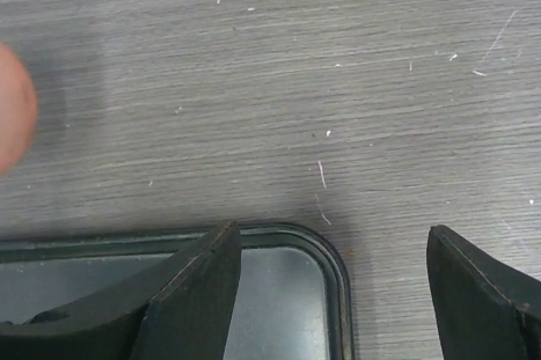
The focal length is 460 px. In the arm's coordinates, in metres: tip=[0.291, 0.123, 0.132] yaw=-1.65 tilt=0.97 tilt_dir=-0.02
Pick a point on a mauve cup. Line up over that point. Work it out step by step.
Mauve cup: pixel (6, 108)
Going straight down, the gripper lands at: (352, 229)
Error right in the picture ≈ -0.160 m
Error up in the picture ≈ 0.059 m
Picture right, in the arm's axes = (cos(yaw), sin(yaw)) = (cos(-1.65), sin(-1.65)) = (-0.079, -0.997)
Picture up, in the arm's axes = (-sin(yaw), cos(yaw)) = (0.997, -0.079)
Move = error right * picture right + error up * picture up = -0.160 * (-0.079, -0.997) + 0.059 * (0.997, -0.079) = (0.071, 0.155) m
Goal = tip + move = (0.291, 0.123) + (0.071, 0.155) = (0.362, 0.278) m
Distance to move = sqrt(0.071^2 + 0.155^2) = 0.170 m
Lined up before moving (within 0.02 m)? 0.170 >= 0.02, so no
